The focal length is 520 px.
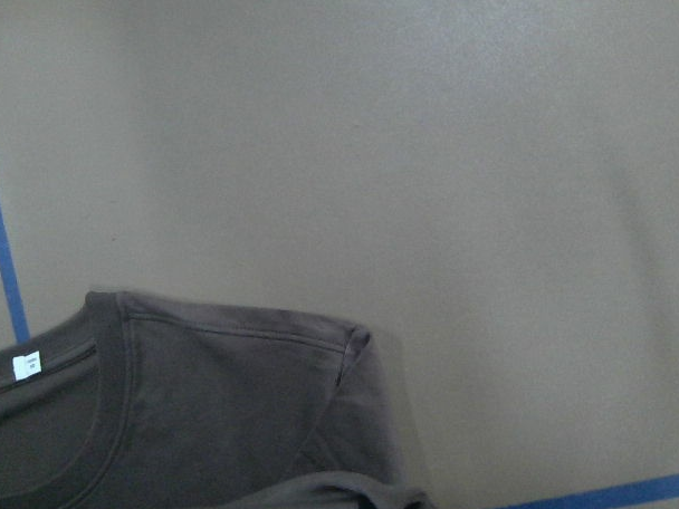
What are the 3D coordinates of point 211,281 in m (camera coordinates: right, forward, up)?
(-0.068, 0.277, -0.015)

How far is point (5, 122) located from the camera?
30.8 centimetres

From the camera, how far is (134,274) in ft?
0.94

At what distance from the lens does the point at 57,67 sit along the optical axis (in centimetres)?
30.1

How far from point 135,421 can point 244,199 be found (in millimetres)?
136

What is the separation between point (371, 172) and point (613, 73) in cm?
12.1

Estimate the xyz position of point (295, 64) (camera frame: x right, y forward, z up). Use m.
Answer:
(-0.023, 0.269, 0.100)

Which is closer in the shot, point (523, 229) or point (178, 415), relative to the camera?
point (523, 229)

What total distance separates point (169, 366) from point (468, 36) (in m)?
0.23

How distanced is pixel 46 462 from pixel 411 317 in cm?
22.6

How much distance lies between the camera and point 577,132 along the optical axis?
0.784 ft

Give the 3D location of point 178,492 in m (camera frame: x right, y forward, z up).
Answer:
(-0.086, 0.278, -0.128)

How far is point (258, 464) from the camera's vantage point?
268mm

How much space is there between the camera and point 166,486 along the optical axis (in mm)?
280

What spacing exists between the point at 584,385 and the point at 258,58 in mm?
230

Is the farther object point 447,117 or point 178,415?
point 178,415

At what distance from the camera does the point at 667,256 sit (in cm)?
23.0

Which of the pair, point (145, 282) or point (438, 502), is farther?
point (145, 282)

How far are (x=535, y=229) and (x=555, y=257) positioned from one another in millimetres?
16

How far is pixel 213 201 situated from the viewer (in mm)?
278

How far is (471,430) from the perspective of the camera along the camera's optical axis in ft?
0.81
